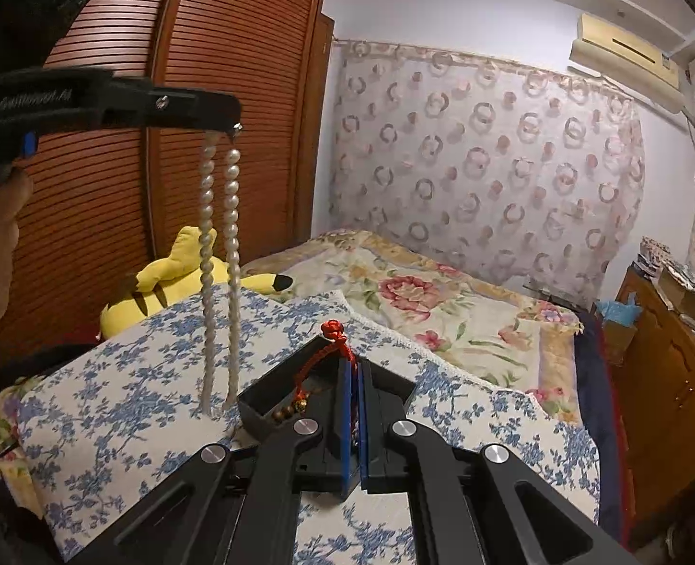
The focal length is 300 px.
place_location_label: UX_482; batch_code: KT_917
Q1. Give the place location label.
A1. The place location label is UX_482.

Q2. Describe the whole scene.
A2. This is a bedroom with a floral-covered bed, a patterned curtain and an air conditioner high on the wall. In the foreground, black gripper jaws hold a red cord above an open dark box on a blue-and-white floral cloth. At the left, another black arm has a string of pearl-like beads hanging from it, with a yellow plush item behind.

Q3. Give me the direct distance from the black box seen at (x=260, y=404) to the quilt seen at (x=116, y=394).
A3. 20.1 centimetres

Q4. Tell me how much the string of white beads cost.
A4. I can't tell what the beads cost from a photo.

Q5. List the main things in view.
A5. In view are black gripper jaws, a red cord, an open dark box, a string of white beads, a blue-and-white floral cloth, a yellow plush item, a bed, a curtain, an air conditioner and wooden furniture.

